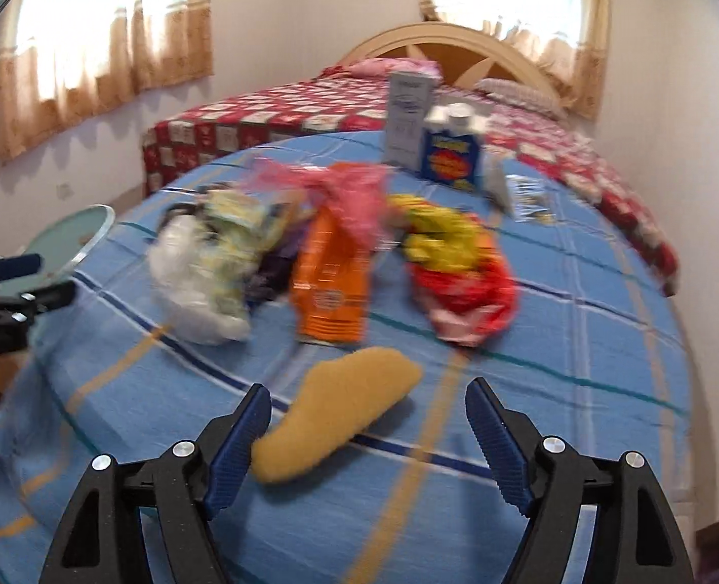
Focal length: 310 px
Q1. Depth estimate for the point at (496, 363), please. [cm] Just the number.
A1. 15.9

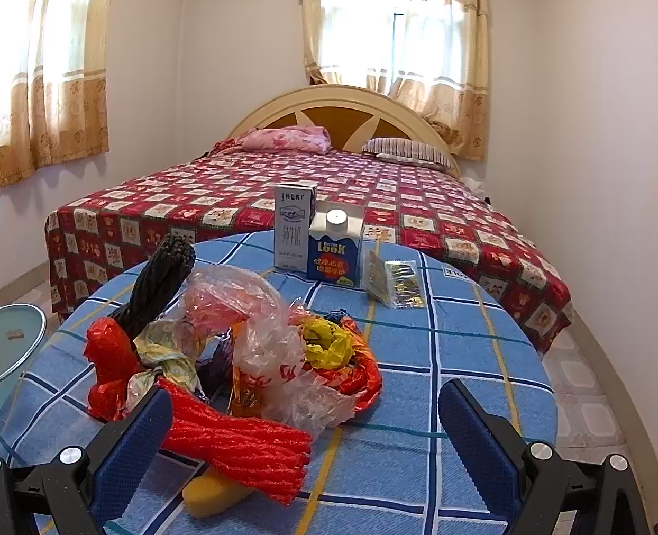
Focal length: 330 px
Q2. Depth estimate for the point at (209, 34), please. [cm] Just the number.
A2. 225.5

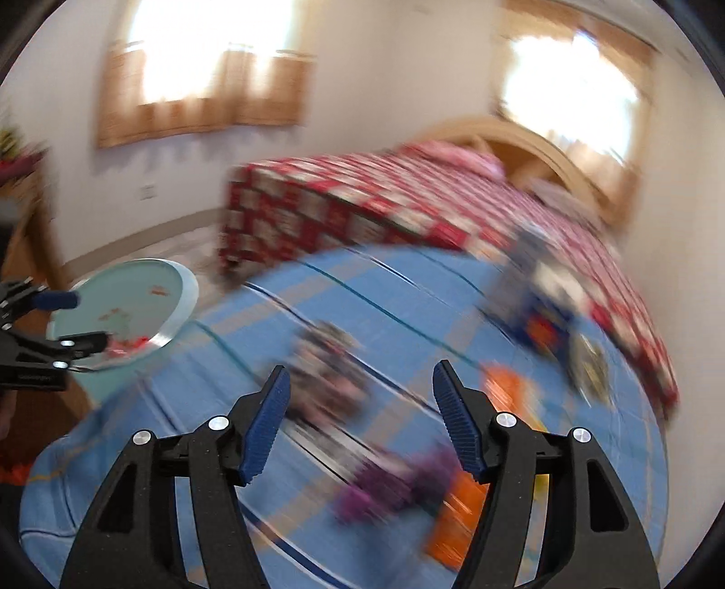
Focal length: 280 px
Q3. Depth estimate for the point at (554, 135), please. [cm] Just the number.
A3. 160.7

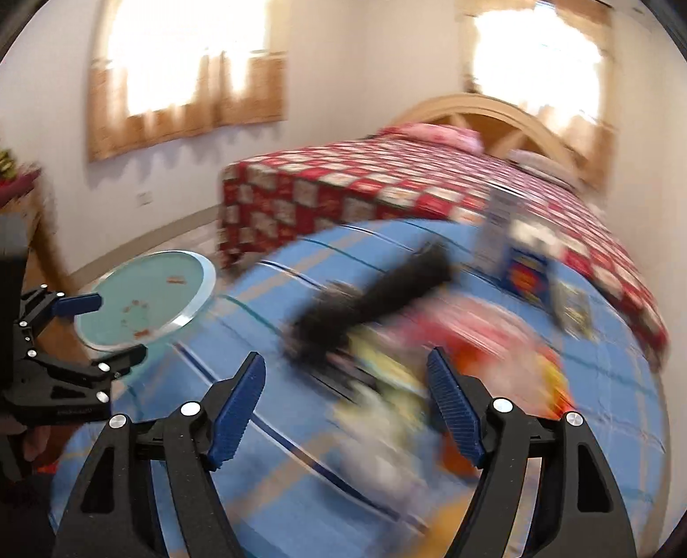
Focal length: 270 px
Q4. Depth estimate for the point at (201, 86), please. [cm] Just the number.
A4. 121.8

